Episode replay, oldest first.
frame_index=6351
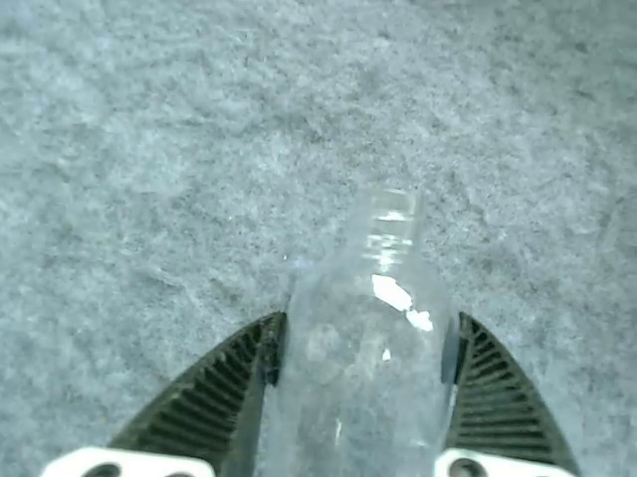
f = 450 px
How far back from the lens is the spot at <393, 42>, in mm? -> 202 mm
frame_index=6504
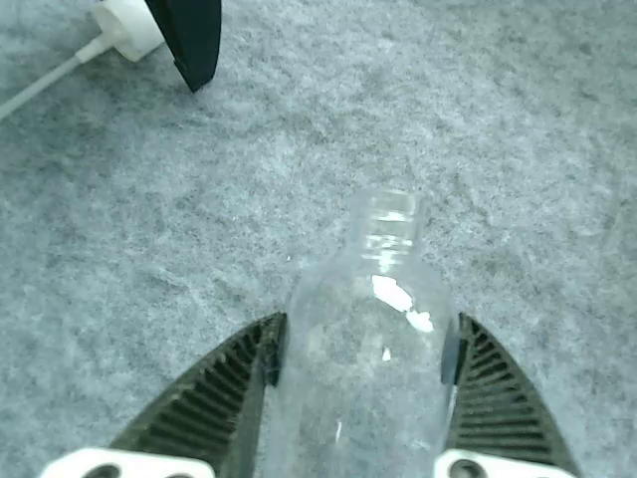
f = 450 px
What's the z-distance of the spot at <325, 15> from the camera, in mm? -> 203 mm
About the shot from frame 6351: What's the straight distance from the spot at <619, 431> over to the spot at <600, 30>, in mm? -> 184 mm
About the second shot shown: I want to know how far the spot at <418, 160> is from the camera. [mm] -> 181 mm
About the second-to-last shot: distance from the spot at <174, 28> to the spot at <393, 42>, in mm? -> 95 mm
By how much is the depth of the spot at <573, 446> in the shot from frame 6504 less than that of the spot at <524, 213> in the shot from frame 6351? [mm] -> 29 mm
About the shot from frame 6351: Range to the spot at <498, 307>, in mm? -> 162 mm
